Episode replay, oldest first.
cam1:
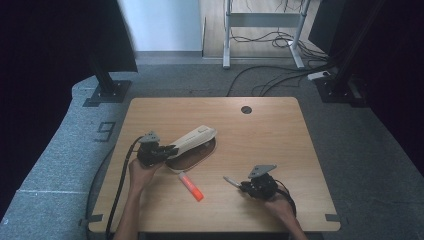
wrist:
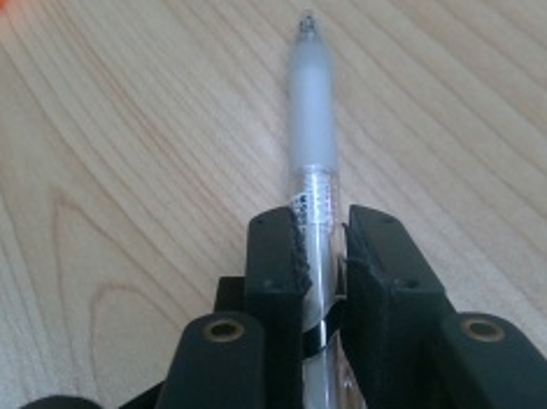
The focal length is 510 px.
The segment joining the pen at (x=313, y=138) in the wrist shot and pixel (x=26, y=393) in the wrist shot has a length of 0.08 meters.
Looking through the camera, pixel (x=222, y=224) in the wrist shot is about 0.12 meters away.
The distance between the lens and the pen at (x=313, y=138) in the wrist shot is 0.11 meters.
